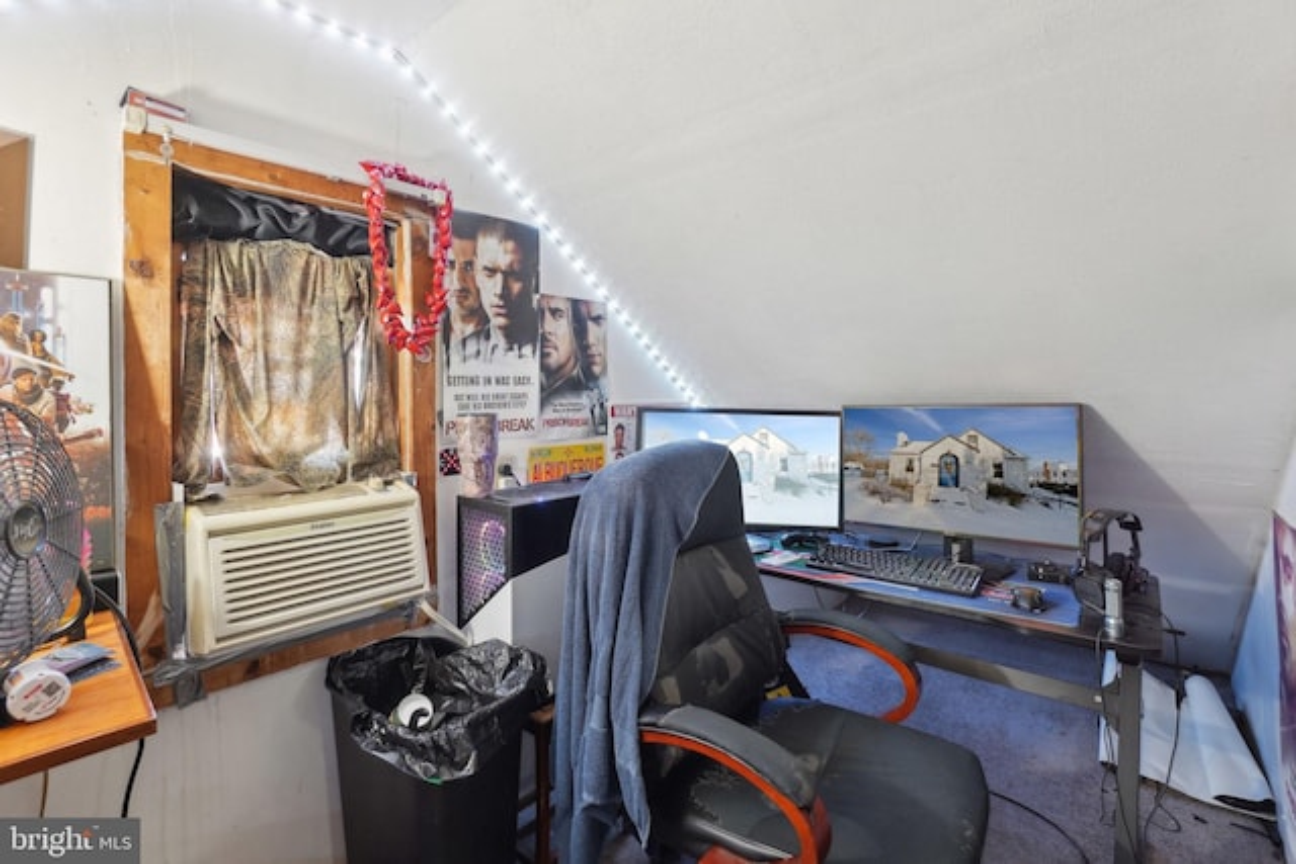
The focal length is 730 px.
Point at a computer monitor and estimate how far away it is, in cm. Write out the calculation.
Pixel: (966, 470)
Opposite edges: (843, 462), (1080, 478)
Span in the image = √((1080 - 843)² + (478 - 462)²) = 238 px
True span ≈ 56.7 cm
Depth = focal length · true span / span in the image = 730 · 56.7 / 238 = 173.9 cm
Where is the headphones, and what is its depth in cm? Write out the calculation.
Pixel: (1110, 559)
Opposite edges: (1098, 610), (1118, 510)
Span in the image = √((1118 - 1098)² + (610 - 510)²) = 102 px
True span ≈ 20.6 cm
Depth = focal length · true span / span in the image = 730 · 20.6 / 102 = 147.4 cm
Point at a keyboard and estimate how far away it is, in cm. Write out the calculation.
Pixel: (898, 567)
Opposite edges: (811, 555), (979, 581)
Span in the image = √((979 - 811)² + (581 - 555)²) = 170 px
True span ≈ 37.5 cm
Depth = focal length · true span / span in the image = 730 · 37.5 / 170 = 161.0 cm
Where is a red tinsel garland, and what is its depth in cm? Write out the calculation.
Pixel: (383, 260)
Opposite edges: (397, 166), (416, 355)
Span in the image = √((416 - 397)² + (355 - 166)²) = 190 px
True span ≈ 36.4 cm
Depth = focal length · true span / span in the image = 730 · 36.4 / 190 = 139.9 cm
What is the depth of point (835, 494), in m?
1.81
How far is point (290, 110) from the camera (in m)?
1.34
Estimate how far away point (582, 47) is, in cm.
133.0
